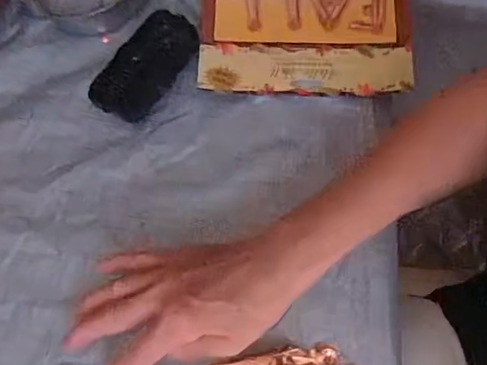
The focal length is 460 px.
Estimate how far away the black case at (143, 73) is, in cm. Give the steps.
Edge pixels: (185, 17), (108, 114)
True size ≈ 11.1 cm
Size in pixels = √((185 − 108)² + (114 − 17)²) = 124 px
Distance from the camera = focal length × true size ÷ size in pixels = 460 × 11.1 ÷ 124 = 41.2 cm
